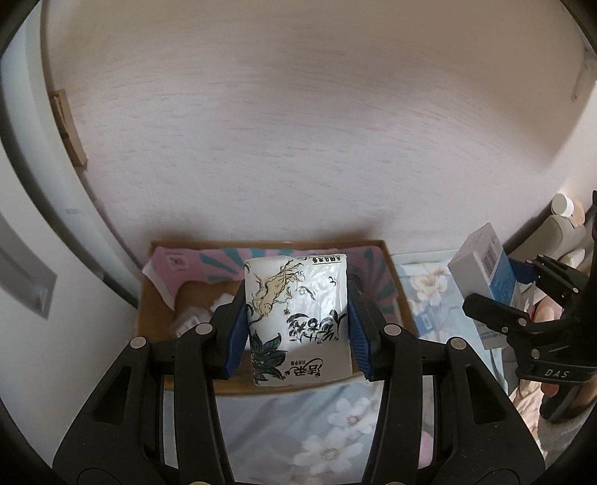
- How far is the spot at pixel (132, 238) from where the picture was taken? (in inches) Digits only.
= 10.1
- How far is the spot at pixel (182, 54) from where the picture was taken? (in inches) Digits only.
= 4.5
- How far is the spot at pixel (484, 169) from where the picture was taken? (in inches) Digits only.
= 9.8
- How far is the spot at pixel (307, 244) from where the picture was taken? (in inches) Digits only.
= 12.0
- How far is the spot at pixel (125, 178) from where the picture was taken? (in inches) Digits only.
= 7.4
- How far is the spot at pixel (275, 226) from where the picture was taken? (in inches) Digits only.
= 11.3
